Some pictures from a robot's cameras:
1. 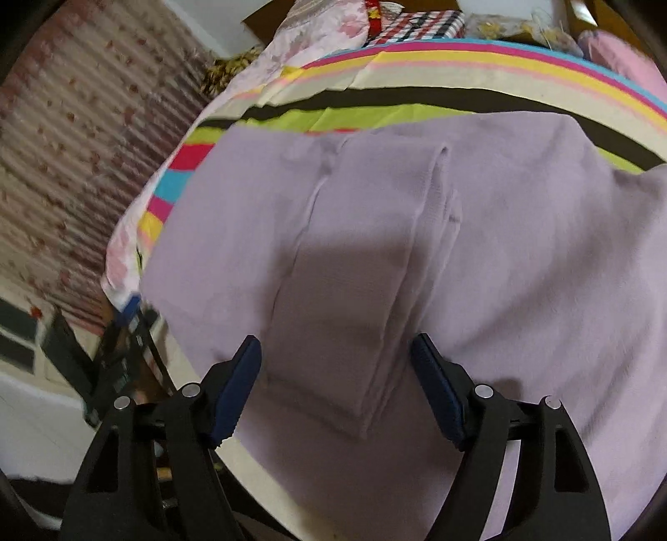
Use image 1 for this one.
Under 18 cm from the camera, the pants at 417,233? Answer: yes
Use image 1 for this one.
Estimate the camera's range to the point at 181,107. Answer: 140.3 cm
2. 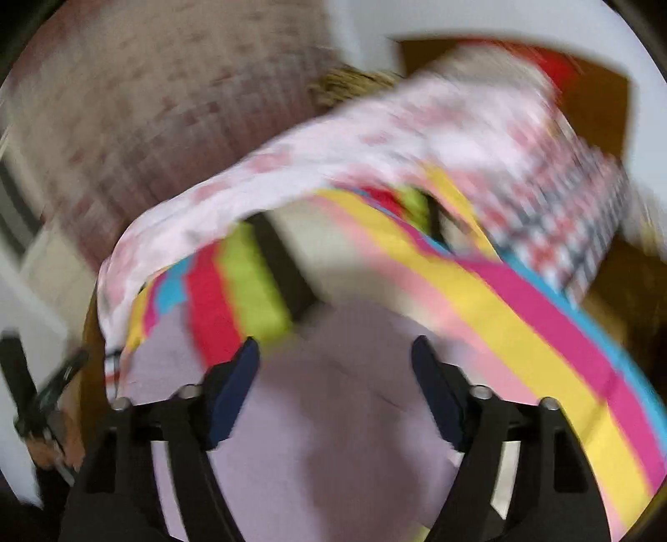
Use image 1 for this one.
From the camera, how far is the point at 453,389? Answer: 7.3 cm
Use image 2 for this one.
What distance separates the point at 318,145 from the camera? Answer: 82.6 cm
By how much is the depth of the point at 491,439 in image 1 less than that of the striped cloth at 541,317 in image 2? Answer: 12.6 cm
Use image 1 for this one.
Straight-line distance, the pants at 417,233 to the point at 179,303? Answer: 18.5 cm
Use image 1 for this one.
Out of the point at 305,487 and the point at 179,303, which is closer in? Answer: the point at 305,487
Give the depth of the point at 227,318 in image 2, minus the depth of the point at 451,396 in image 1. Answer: 17.1 cm
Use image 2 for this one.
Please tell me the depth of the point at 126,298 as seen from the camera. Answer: 51.9 cm
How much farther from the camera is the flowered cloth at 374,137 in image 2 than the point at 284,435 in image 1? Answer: 70.7 cm
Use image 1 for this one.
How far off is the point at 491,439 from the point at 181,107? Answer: 228.6 cm
